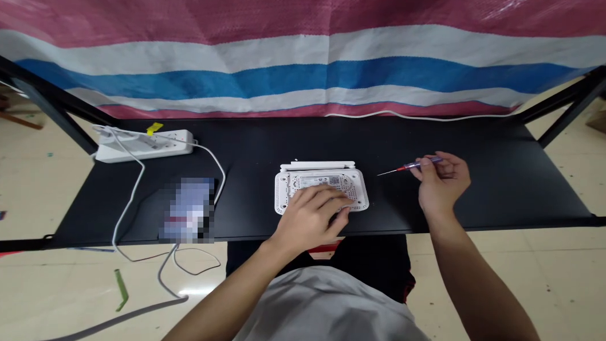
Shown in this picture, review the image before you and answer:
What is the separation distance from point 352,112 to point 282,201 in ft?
1.190

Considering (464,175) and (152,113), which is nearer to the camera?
(464,175)

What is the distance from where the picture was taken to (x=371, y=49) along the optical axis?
0.309 meters

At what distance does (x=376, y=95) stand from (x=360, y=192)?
12.34 inches

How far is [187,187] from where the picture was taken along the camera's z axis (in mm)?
428

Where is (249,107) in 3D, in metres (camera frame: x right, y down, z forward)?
(-0.125, -0.199, 0.452)

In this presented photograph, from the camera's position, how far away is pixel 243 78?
35.7 cm

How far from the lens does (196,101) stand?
42.9 centimetres

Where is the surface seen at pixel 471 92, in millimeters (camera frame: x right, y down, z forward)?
(383, -233, 387)

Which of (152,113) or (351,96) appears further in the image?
(152,113)

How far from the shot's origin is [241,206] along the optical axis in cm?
42.0

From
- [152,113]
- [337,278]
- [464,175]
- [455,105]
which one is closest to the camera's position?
[464,175]

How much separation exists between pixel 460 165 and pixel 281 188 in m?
0.336

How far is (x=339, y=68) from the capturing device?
346 mm

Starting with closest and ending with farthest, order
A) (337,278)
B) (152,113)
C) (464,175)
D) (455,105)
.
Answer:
(464,175)
(337,278)
(455,105)
(152,113)

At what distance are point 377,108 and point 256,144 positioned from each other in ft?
1.128

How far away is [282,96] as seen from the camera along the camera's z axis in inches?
16.61

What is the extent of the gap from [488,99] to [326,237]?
0.562 m

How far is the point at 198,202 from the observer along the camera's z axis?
16.74 inches

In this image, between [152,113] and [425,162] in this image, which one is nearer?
[425,162]

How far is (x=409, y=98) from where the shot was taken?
1.393ft

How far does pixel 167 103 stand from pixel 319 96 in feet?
1.145

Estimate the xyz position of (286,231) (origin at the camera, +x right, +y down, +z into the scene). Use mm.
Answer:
(-23, 119, 271)
